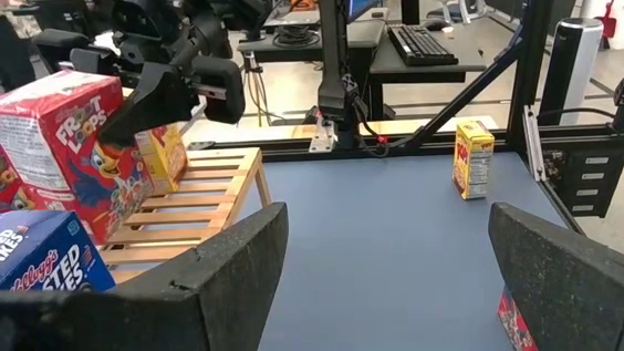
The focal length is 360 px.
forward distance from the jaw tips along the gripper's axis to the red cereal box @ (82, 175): 14.1 cm
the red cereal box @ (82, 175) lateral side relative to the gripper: left
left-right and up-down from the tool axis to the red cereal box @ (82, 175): 21.1 cm left, 4.7 cm down
